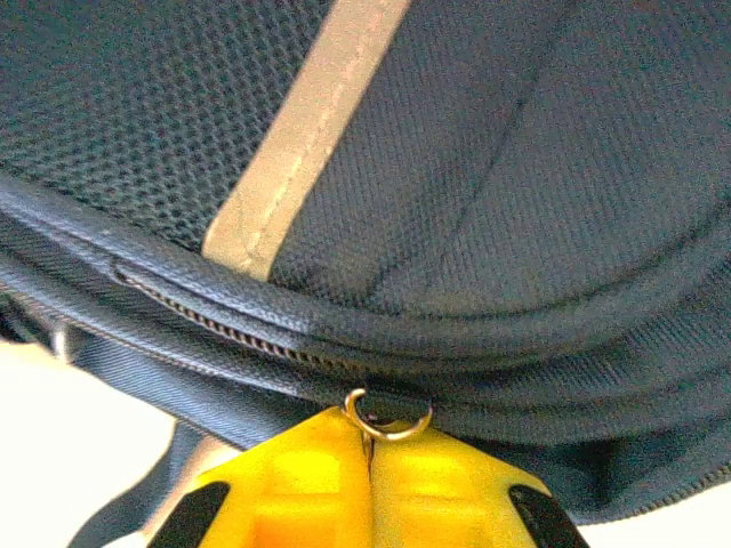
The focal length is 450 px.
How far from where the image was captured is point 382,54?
99 mm

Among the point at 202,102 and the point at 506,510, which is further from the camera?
the point at 202,102

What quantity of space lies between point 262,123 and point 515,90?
0.057 m

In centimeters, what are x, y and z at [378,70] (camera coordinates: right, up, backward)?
(0.3, 4.5, -9.9)

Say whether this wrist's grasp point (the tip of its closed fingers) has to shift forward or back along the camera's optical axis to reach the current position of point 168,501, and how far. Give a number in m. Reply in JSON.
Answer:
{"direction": "forward", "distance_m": 0.090}

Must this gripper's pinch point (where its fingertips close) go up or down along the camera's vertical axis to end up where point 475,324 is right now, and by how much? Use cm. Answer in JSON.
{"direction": "up", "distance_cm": 2.4}

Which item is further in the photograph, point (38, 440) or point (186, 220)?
point (38, 440)

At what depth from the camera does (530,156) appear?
99 millimetres

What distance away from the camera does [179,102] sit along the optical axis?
9.7 centimetres

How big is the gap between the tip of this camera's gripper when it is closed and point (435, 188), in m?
0.054

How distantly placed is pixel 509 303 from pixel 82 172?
3.68 inches

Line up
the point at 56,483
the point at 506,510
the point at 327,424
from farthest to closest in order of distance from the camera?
the point at 56,483
the point at 327,424
the point at 506,510

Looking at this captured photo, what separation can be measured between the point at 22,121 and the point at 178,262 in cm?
4.7

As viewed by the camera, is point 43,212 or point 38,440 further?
point 38,440

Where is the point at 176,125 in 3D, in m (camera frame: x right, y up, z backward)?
(-0.041, 0.032, -0.097)

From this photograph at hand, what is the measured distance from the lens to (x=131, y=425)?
0.190 meters

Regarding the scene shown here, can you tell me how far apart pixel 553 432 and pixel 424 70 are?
0.084 meters

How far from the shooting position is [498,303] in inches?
3.53

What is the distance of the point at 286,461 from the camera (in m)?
0.072

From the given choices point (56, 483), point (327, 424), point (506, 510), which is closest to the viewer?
point (506, 510)

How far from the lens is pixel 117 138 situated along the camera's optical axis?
3.80 inches

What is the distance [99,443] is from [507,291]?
0.619 feet

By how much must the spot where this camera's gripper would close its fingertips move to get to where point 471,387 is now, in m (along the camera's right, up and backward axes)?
(0.021, 0.010, -0.001)

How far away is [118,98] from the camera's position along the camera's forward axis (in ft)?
0.320

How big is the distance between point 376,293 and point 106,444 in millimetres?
167

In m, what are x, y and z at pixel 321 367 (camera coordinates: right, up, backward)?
(-0.009, -0.019, -0.094)

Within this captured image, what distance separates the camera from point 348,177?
0.310ft
